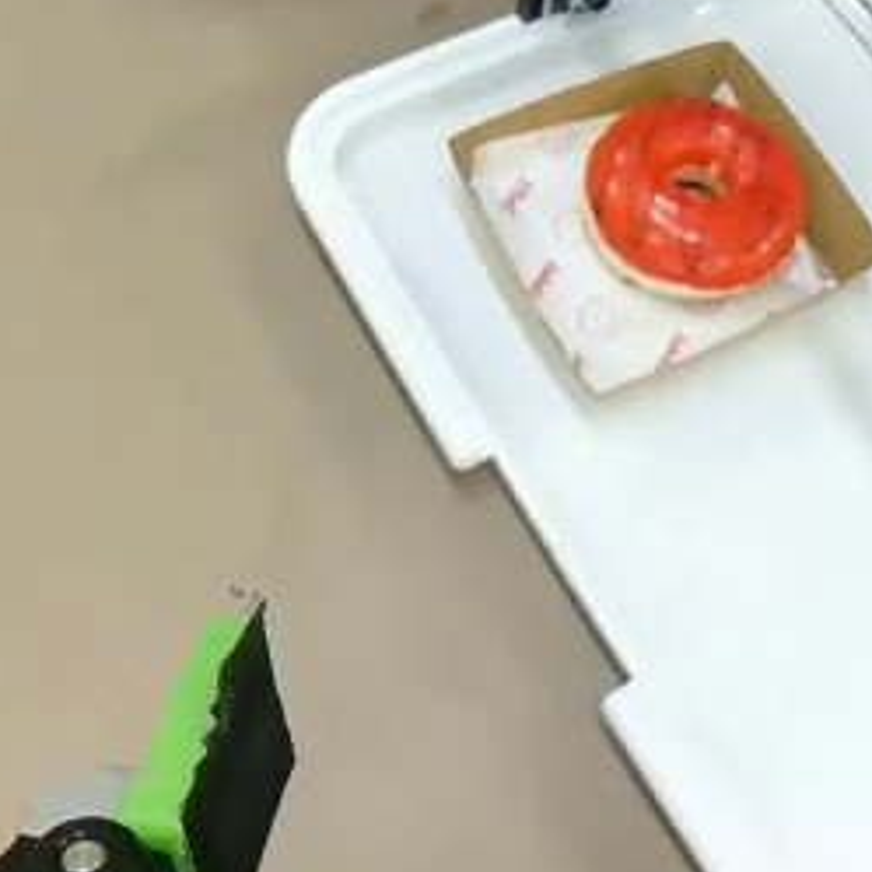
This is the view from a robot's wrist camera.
Input: Would you mind estimating how wide the red-glazed donut is?
Output: It's about 90 mm across.
Input: For this image, determine the depth of the red-glazed donut.
Output: 517 mm or so.
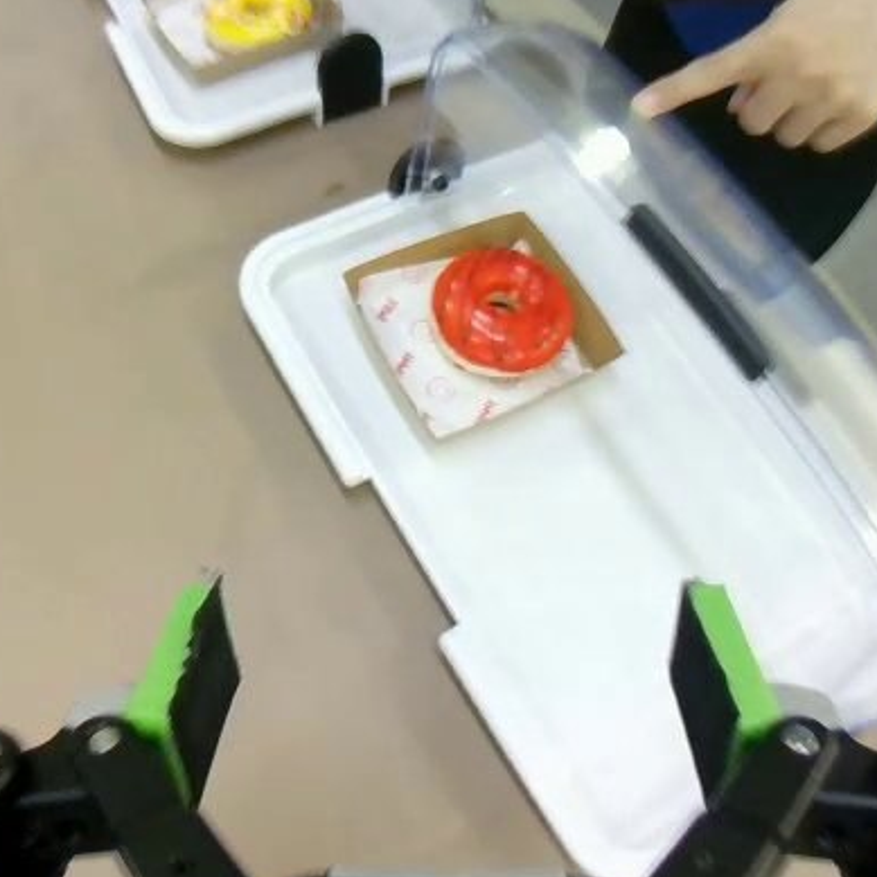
Input: For this image, determine the depth of the red-glazed donut.
Output: 516 mm or so.
